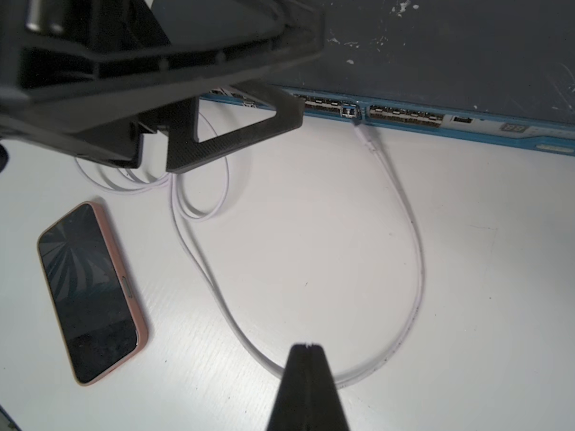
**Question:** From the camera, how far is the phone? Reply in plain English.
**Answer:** In this image, the depth of the phone is roughly 296mm.

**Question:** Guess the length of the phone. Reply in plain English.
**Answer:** At its longest, the phone measures roughly 151mm.

